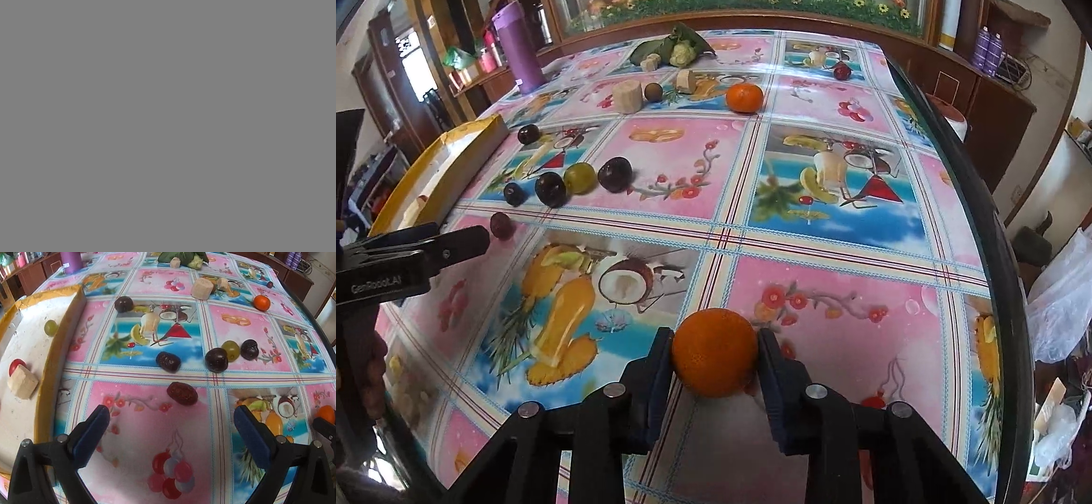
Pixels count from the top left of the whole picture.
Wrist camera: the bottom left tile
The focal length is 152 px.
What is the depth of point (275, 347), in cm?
19.9
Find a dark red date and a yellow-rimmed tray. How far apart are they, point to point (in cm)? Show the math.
Dark red date: pixel (182, 393), depth ~ 13.4 cm
Yellow-rimmed tray: pixel (57, 350), depth ~ 13.5 cm
Difference across the image ~ 14.3 cm
Depth difference = 13.5 - 13.4 = 0.1 cm
Straight-line distance = sqrt(difference across the image**2 + depth difference**2) = sqrt(14.3**2 + 0.1**2) = 14.3 cm
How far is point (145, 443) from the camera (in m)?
0.119
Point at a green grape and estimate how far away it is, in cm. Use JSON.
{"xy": [231, 347], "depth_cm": 16.4}
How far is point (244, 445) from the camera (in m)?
0.120
